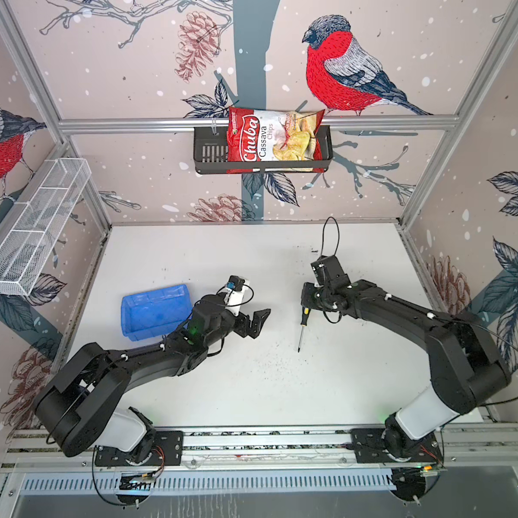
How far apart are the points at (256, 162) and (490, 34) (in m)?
0.661
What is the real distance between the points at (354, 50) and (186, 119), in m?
0.503
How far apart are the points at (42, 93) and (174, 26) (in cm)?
40.3
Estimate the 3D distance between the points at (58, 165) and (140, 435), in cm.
75.2
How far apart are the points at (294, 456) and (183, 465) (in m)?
0.260
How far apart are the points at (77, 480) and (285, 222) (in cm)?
101.4
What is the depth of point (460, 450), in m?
0.748
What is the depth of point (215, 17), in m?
0.775
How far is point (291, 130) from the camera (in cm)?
87.0
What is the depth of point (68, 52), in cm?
81.6
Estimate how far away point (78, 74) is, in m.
0.868
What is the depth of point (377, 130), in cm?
100.0
